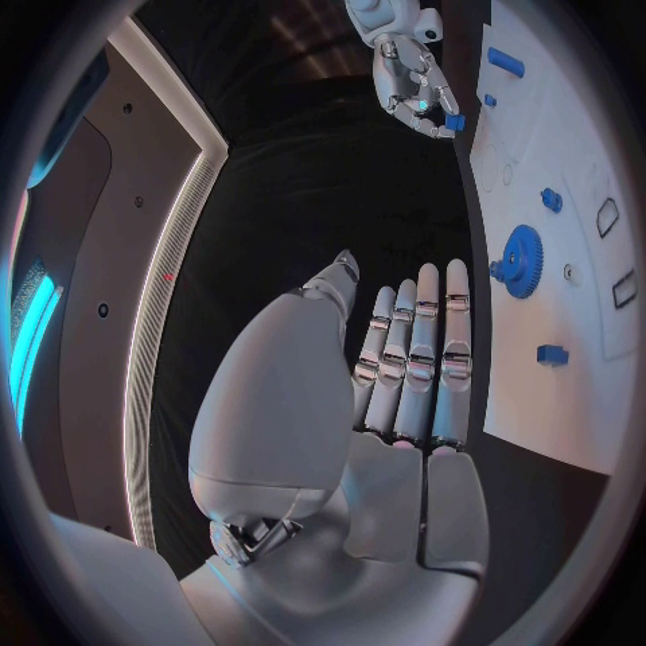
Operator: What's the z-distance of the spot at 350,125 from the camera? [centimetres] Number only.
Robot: 96.6
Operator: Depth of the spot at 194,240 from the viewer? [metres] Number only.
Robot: 1.072
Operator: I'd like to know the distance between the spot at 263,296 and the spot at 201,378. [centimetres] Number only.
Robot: 46.3
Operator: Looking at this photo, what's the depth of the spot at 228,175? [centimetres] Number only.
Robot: 117.2
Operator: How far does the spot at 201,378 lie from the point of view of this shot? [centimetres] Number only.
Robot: 78.2
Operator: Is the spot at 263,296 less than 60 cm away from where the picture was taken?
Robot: No.
